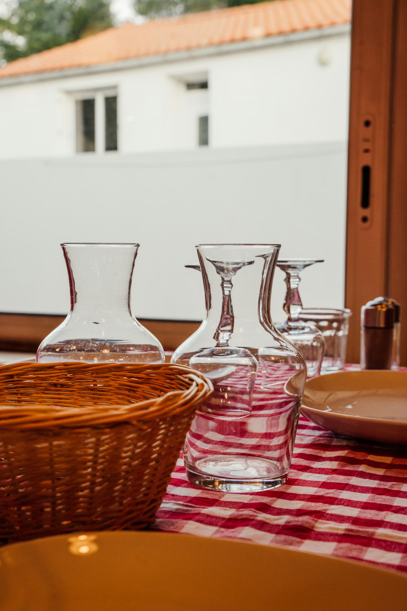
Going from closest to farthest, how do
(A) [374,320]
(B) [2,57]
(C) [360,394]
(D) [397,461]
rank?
(D) [397,461] → (C) [360,394] → (A) [374,320] → (B) [2,57]

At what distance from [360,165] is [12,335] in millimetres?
1438

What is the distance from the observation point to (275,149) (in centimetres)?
224

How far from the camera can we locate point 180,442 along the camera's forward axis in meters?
0.55

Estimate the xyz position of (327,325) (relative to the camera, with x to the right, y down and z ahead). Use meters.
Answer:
(0.29, 0.05, 1.47)

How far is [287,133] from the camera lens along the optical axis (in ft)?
7.29

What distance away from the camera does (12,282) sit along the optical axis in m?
2.64

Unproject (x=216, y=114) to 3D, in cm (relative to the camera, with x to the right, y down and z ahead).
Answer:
(5, -68, 229)

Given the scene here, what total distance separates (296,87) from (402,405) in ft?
4.85

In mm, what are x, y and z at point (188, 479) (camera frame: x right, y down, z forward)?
(-17, 188, 690)

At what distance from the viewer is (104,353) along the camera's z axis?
0.83m

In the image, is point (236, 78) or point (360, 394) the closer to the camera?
point (360, 394)

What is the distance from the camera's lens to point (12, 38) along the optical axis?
2549mm

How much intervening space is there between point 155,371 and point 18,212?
2080mm

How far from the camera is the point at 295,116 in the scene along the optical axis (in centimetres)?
221

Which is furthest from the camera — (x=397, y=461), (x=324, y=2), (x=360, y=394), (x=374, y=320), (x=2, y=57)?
(x=2, y=57)

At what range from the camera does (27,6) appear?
254cm

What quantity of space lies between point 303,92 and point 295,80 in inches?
2.0

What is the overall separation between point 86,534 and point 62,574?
3 centimetres

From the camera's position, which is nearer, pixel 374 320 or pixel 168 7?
pixel 374 320

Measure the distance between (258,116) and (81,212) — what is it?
0.77m

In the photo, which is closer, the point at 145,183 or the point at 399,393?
the point at 399,393

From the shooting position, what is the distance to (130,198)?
2408 mm
